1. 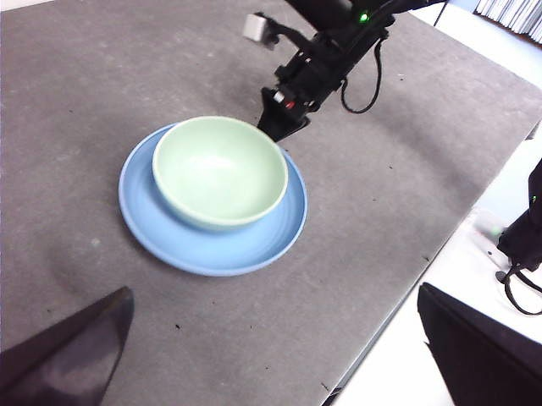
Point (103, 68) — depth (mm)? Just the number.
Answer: 608
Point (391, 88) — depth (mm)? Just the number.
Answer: 739
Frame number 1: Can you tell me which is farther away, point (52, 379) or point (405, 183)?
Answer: point (405, 183)
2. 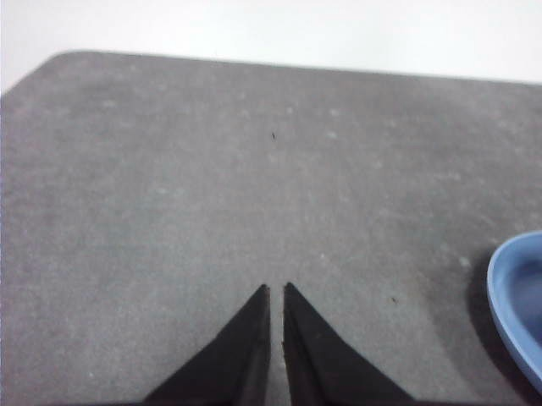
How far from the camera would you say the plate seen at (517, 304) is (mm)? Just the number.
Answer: 287
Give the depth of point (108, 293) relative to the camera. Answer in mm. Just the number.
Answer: 260
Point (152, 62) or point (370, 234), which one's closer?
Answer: point (370, 234)
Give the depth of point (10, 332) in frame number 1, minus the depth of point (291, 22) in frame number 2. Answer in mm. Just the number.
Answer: -292
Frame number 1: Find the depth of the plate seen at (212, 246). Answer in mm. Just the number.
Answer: 422
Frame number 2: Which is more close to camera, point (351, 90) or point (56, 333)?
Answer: point (56, 333)
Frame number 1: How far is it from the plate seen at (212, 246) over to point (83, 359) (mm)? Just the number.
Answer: 327
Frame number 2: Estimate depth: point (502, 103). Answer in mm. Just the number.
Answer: 641
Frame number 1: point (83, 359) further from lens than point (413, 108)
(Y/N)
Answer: N.
